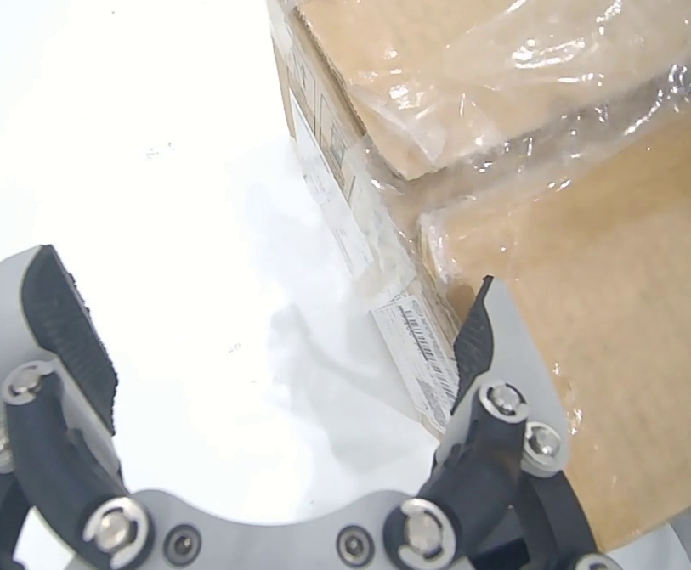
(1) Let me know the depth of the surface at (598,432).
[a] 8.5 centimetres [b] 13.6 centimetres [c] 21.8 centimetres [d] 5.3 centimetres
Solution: [b] 13.6 centimetres
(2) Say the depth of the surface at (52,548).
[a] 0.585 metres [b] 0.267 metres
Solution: [b] 0.267 metres
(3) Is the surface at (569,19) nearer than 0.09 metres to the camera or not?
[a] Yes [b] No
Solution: [b] No
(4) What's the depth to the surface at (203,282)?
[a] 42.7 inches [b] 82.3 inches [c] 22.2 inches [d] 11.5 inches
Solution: [d] 11.5 inches
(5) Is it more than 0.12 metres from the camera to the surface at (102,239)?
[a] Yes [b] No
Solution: [a] Yes
